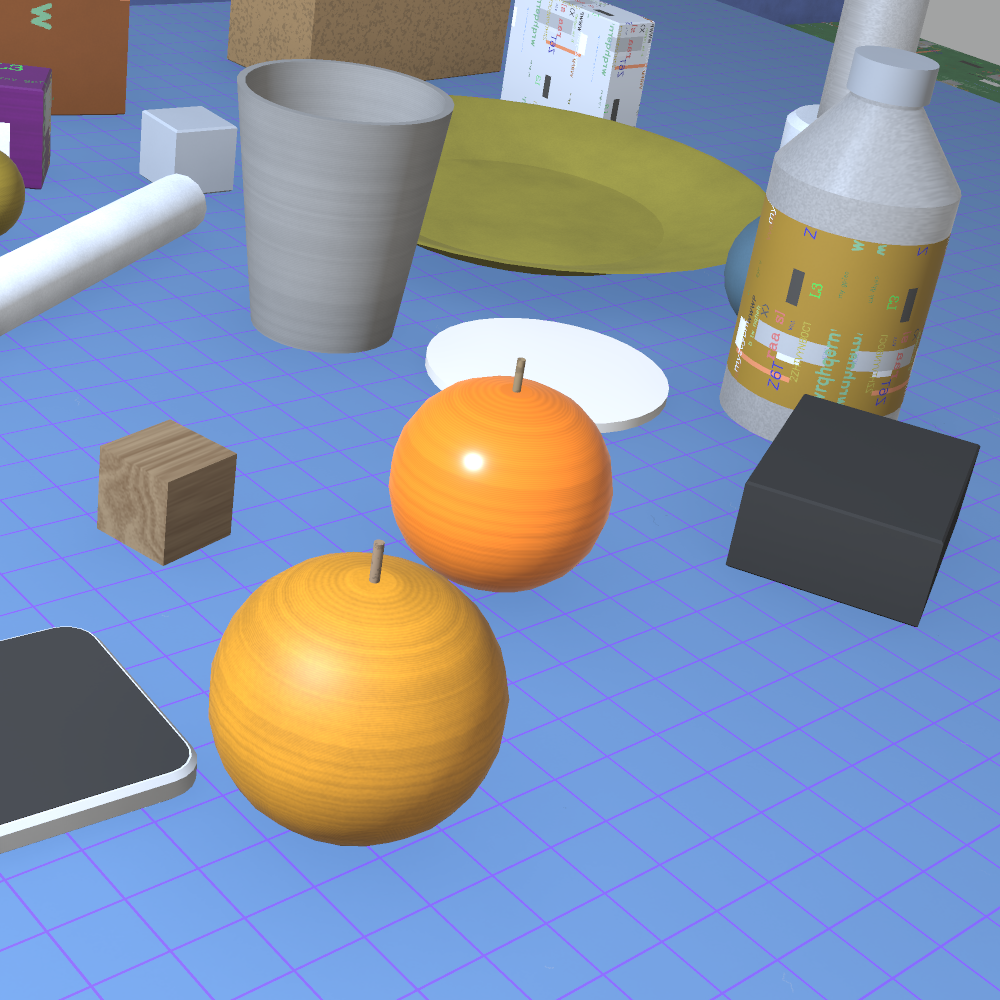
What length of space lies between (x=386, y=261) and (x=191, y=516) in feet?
0.558

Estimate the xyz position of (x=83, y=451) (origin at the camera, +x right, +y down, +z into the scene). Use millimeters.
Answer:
(-136, -16, 558)

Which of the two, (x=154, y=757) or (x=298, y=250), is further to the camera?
(x=298, y=250)

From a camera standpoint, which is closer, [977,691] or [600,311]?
[977,691]

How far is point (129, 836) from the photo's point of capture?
400 mm

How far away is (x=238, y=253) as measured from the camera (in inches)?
28.71

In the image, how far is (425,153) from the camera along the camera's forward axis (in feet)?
2.040

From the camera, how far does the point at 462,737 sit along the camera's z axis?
382 millimetres

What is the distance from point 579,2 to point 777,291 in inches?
14.99

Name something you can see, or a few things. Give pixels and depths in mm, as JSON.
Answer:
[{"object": "block", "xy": [188, 147], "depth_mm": 769}, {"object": "cup", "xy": [334, 196], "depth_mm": 614}]

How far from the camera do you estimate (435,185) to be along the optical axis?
2.734 feet

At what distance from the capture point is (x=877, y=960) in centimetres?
40.0

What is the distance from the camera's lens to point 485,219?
31.52 inches

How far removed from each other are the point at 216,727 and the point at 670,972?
117 millimetres

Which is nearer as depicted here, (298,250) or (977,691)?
(977,691)

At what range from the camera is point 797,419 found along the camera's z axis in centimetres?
58.5

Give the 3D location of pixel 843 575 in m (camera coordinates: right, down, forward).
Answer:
(0.108, 0.024, 0.538)

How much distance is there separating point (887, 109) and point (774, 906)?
308 millimetres
